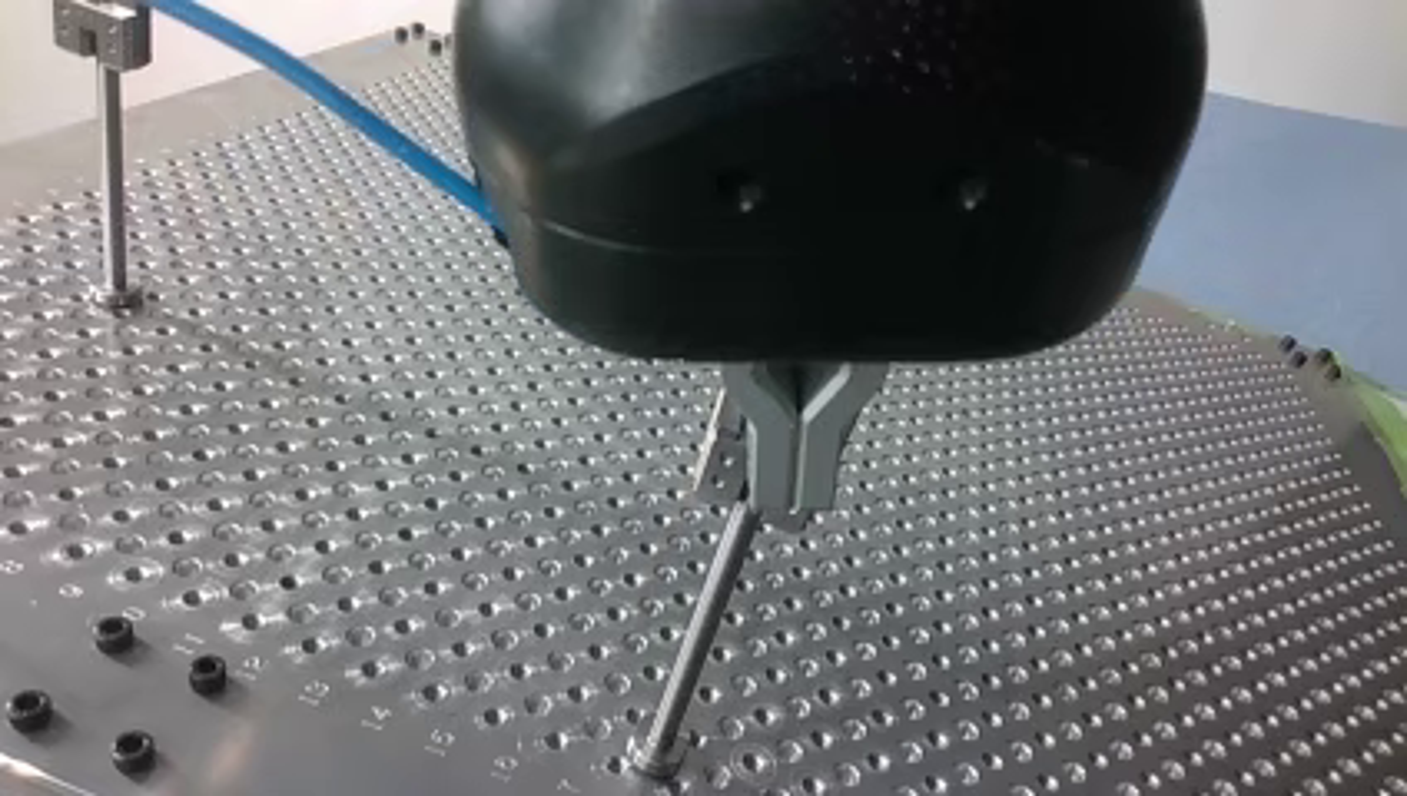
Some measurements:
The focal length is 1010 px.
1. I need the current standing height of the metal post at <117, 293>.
97 mm
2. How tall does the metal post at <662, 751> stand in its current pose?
100 mm
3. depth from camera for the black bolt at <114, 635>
288 mm
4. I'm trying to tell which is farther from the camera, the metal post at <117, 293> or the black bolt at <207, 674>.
The metal post
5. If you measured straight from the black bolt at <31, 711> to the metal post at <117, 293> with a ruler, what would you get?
217 mm
